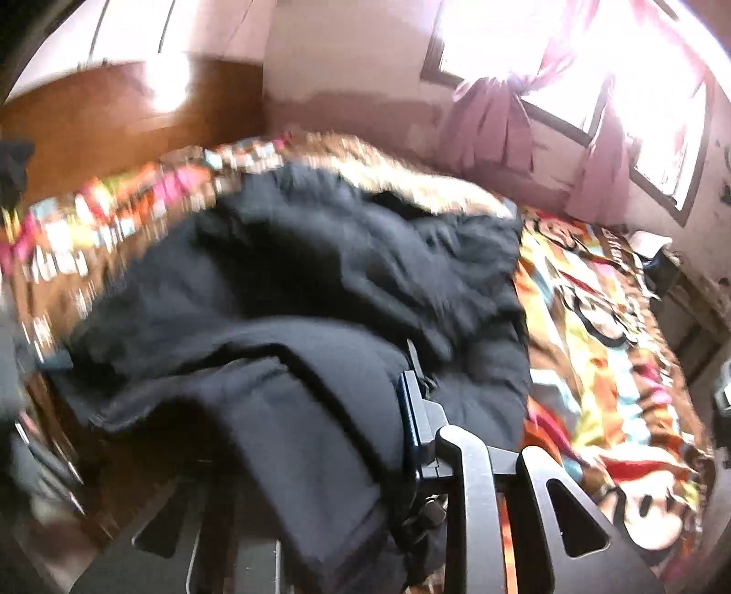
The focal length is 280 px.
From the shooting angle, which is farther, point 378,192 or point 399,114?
point 399,114

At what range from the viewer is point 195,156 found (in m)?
0.68

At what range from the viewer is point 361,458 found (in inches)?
3.36

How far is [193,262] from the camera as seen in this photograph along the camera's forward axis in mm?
284

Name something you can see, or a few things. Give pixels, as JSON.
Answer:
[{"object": "dark jacket", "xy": [320, 320]}]

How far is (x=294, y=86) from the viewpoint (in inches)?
44.55

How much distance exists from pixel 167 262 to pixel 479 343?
371mm

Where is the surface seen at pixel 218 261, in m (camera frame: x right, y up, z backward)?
(-0.171, 0.055, -0.289)

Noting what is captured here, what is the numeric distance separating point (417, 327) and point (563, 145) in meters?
1.34

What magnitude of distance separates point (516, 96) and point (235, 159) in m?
1.20

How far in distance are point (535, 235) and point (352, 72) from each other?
1140 mm

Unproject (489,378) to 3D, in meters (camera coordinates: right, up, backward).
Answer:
(0.119, -0.067, -0.255)

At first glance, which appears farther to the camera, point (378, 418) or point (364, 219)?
point (364, 219)

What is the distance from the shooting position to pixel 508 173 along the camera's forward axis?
3.533 ft

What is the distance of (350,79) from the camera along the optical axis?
105.7 centimetres

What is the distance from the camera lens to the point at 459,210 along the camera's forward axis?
60.5 centimetres

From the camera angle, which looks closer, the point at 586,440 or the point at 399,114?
the point at 586,440

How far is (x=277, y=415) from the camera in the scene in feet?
0.28
